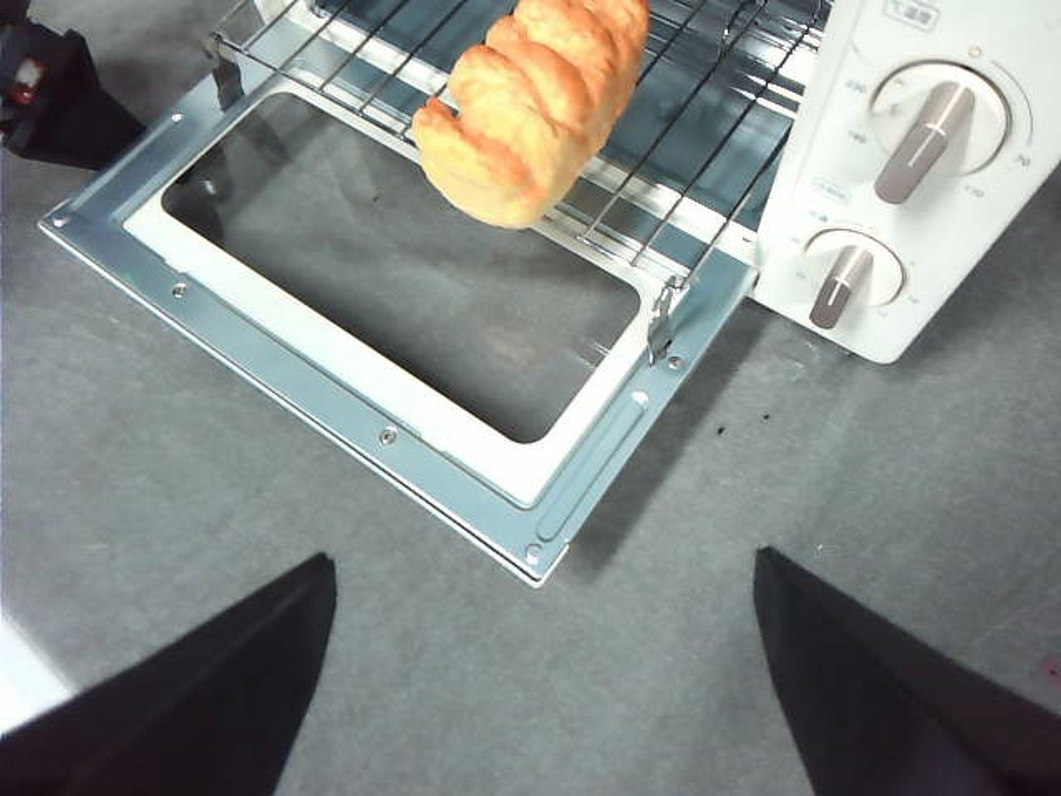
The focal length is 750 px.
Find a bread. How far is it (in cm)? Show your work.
Position in the image: (542, 92)
Edge pixels: (479, 45), (603, 145)
Apparent size = √((603 - 479)² + (145 - 45)²) = 159 px
Actual size ≈ 5.8 cm
Distance = focal length · actual size / apparent size = 750 · 5.8 / 159 = 27.4 cm
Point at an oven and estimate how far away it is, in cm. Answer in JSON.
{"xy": [816, 158], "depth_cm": 24.6}
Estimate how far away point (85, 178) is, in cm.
41.3
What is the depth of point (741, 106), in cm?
37.8
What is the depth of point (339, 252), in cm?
38.4
